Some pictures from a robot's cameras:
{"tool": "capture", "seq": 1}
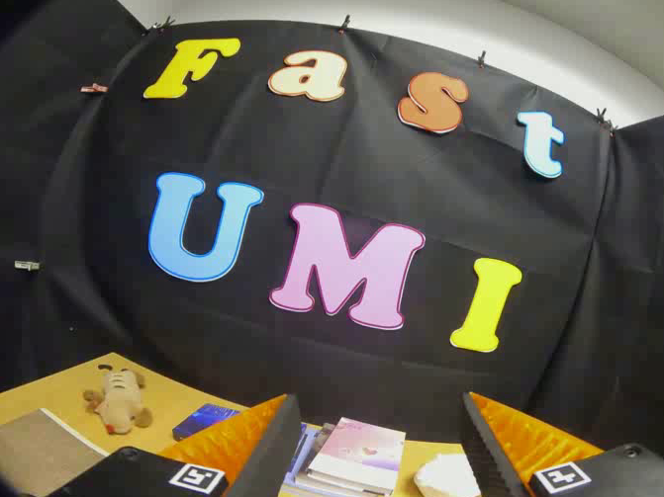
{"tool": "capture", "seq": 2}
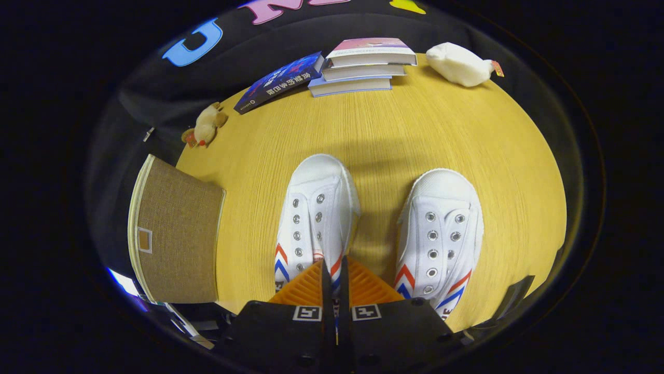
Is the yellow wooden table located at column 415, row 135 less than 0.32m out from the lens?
Yes

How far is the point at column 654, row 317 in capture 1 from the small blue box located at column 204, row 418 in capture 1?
Approximately 1.238m.

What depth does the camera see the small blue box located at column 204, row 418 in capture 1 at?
I'd say 0.591m.

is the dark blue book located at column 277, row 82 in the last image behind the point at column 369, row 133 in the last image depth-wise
Yes

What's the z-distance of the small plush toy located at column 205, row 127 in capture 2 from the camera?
0.357m or so.

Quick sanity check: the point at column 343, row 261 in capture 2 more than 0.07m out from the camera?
Yes

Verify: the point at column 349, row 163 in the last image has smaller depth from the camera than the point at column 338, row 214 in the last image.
No

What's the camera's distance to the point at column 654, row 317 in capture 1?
About 0.563m from the camera.

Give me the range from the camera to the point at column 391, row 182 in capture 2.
That's 0.197m.

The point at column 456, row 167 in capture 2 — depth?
Roughly 0.177m from the viewpoint.

